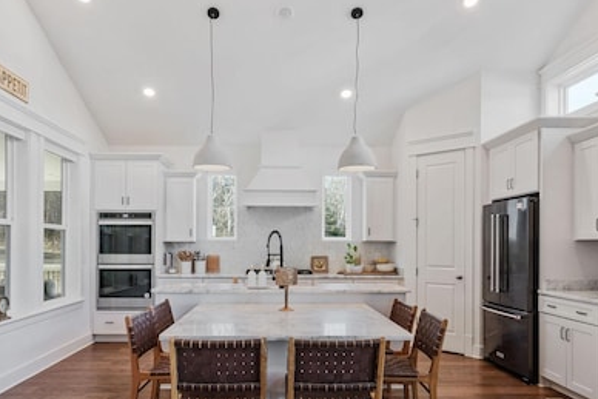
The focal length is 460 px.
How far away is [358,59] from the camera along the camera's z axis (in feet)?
17.5

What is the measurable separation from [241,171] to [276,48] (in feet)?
6.81

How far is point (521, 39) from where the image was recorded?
199 inches

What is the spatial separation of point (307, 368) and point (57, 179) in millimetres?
4273

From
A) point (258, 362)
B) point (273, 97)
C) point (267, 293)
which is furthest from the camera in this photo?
point (273, 97)

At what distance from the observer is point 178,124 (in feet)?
20.7

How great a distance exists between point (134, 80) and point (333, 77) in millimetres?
2365

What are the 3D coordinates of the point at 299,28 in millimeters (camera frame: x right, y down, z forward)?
(-5, -1733, 4916)

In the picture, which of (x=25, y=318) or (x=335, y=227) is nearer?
(x=25, y=318)

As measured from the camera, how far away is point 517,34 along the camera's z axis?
16.4 ft

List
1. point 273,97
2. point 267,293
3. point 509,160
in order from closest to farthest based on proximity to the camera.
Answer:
1. point 267,293
2. point 509,160
3. point 273,97

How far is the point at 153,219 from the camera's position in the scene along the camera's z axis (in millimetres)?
5868

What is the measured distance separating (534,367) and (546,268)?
2.99 feet

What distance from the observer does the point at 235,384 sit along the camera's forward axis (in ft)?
7.47

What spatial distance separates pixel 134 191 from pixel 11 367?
8.56ft

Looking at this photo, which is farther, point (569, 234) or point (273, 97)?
point (273, 97)

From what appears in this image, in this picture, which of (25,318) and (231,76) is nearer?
(25,318)

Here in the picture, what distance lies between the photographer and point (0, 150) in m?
4.22

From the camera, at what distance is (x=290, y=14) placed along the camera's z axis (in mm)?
4743

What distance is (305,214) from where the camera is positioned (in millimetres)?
6691

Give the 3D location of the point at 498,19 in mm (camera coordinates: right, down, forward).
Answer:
(1963, -1758, 4827)

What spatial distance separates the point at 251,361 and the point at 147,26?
3877 millimetres

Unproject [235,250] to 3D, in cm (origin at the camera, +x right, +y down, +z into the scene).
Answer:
(-94, 75, 658)
